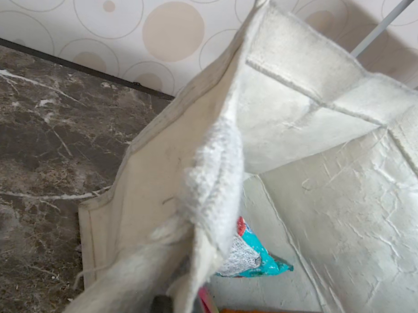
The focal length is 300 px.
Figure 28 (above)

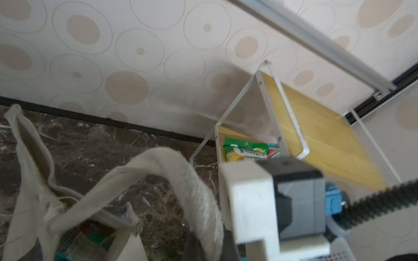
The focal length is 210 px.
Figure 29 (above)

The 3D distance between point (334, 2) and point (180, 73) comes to 0.376 meters.
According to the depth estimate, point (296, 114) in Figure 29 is 0.367 meters from the camera.
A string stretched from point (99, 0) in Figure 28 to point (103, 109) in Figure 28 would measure 0.154 meters.
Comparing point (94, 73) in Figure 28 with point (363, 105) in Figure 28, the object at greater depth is point (94, 73) in Figure 28.
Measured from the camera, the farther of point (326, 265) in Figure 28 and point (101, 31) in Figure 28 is point (101, 31) in Figure 28.
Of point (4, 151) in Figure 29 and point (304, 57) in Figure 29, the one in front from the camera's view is point (4, 151) in Figure 29.
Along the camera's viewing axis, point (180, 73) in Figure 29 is 0.534 meters out.
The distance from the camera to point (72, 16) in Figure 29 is 0.386 meters.
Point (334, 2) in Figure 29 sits 0.444 meters from the camera.
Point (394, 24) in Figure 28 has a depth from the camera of 0.569 meters.
